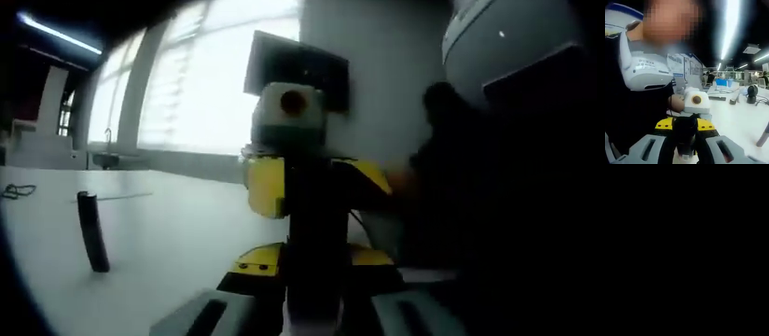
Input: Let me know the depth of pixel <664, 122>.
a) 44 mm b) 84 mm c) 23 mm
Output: b
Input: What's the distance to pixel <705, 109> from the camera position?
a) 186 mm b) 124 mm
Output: a
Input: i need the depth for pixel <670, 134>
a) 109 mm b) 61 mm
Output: b
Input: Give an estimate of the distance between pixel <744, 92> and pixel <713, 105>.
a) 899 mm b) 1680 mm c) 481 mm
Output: c
